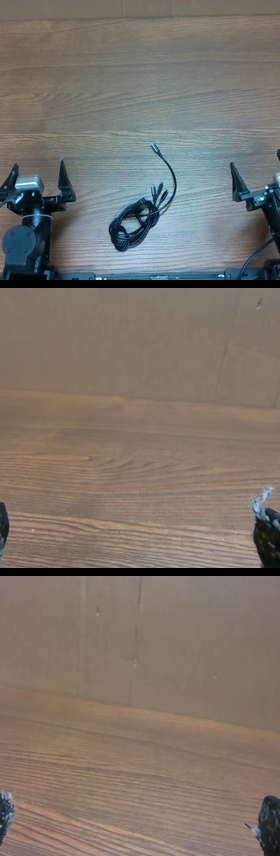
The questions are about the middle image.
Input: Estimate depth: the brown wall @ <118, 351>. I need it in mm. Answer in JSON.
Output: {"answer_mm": 572}
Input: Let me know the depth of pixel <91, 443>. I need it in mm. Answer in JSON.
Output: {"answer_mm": 437}
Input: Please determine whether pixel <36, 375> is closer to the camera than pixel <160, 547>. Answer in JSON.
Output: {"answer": false}
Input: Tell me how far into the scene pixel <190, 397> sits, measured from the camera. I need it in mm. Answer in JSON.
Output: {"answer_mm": 616}
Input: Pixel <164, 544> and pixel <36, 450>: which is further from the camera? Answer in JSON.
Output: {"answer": "pixel <36, 450>"}
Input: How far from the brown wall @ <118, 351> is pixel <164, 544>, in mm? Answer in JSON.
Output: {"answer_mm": 429}
